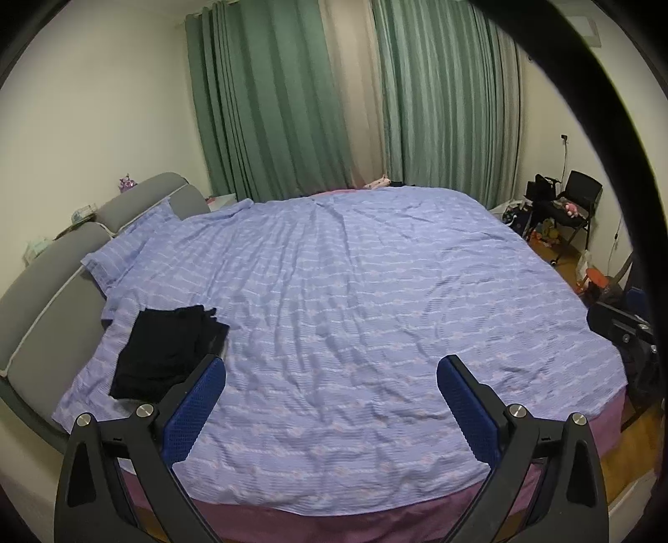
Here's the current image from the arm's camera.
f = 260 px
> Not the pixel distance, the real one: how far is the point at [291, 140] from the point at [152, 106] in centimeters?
139.0 cm
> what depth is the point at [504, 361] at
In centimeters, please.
49.4 cm
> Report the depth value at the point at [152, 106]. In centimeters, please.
135.6 cm
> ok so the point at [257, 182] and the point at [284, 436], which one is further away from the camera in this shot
The point at [257, 182]
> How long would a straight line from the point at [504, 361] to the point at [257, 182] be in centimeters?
251.8 cm
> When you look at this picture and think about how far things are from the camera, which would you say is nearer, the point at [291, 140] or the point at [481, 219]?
The point at [481, 219]
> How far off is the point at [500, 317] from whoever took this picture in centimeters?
62.0 cm
